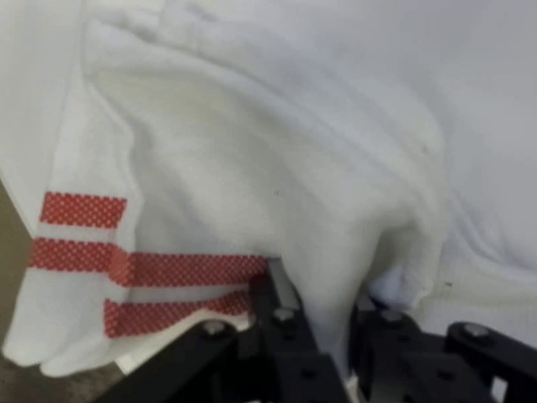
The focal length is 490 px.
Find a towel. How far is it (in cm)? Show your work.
Location: (241, 158)
Opposite edges: (52, 172), (437, 269)
Apparent span = sqrt((437 - 52)^2 + (269 - 172)^2) = 397 px
True span ≈ 12.4 cm
Distance = focal length * true span / apparent span = 490 * 12.4 / 397 = 15.3 cm
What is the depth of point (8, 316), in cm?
128.4
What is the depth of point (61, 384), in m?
1.39
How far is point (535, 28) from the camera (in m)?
0.14
